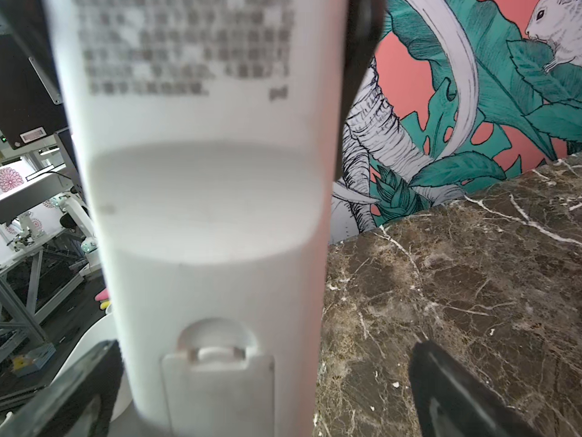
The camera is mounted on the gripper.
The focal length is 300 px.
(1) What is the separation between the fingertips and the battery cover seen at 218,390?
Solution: Something like 1 inch.
